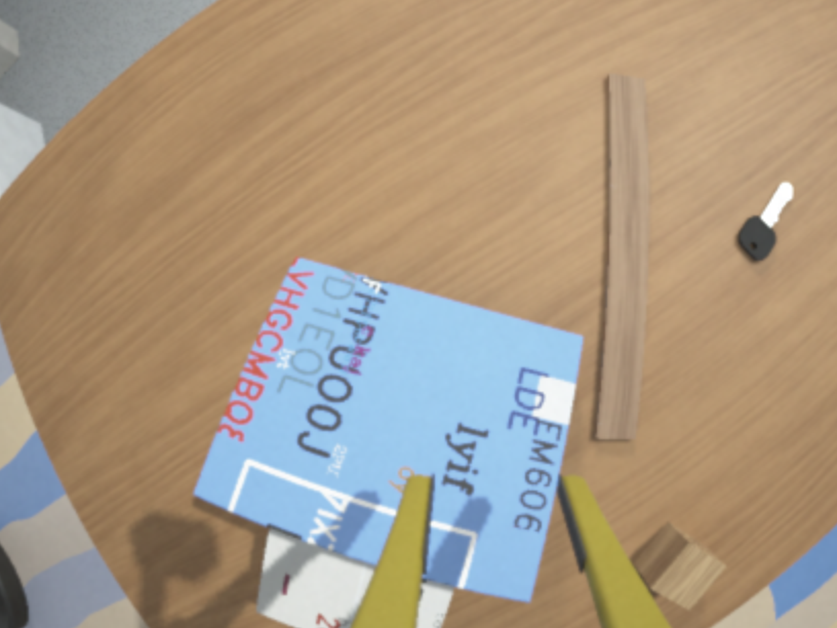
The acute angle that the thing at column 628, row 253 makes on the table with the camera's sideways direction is 86°.
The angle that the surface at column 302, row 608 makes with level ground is 0°.
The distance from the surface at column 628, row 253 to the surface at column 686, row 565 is 13.7 cm.
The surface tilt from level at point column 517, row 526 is 26°.
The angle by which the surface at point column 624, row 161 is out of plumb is 90°.
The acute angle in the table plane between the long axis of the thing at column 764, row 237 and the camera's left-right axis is 49°.
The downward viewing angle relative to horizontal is 83°.
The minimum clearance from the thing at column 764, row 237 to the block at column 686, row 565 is 12.8 cm.
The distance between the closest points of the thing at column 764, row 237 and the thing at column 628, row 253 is 4.7 cm.
